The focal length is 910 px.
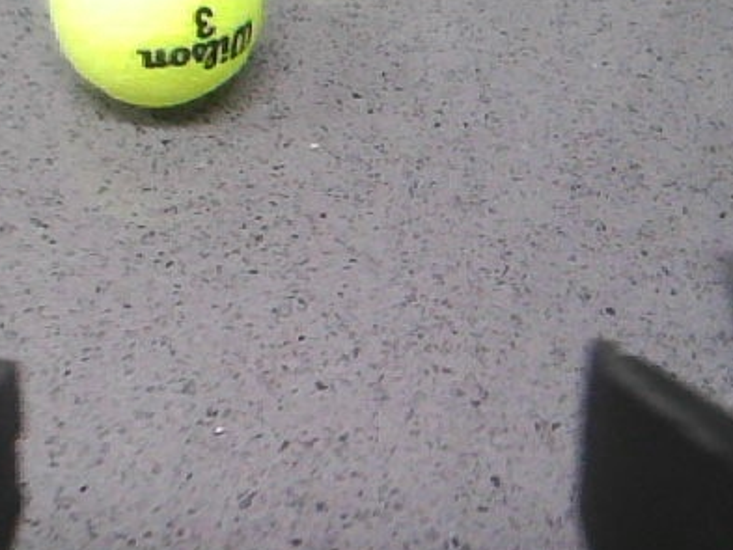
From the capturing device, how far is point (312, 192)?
299 mm

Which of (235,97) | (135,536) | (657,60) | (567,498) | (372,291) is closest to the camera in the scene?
(135,536)

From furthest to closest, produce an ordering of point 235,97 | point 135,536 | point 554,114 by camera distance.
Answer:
point 554,114 → point 235,97 → point 135,536

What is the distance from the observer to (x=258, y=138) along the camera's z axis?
309mm

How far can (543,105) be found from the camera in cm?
34.3

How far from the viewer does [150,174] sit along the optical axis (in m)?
0.292

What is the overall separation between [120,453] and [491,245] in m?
0.134

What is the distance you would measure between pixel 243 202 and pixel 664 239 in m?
0.142

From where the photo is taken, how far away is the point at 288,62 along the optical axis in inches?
13.10

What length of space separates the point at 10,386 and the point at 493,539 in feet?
0.542

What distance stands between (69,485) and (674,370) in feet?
0.582

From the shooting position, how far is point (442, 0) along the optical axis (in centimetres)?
36.9

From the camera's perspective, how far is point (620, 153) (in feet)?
1.099

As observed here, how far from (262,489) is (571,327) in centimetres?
10.9

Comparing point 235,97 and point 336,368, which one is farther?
point 235,97

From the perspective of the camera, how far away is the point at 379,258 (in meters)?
0.289

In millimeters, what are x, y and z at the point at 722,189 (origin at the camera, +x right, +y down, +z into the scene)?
(125, -31, 334)

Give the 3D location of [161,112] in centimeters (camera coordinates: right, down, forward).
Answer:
(-7.0, -5.6, 30.8)

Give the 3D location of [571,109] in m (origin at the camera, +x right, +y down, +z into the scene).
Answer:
(0.076, -0.062, 0.344)

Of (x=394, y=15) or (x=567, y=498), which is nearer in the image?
(x=567, y=498)

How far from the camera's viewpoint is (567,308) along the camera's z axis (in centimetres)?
29.2

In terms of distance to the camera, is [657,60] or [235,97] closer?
[235,97]

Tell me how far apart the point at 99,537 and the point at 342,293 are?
0.098 meters
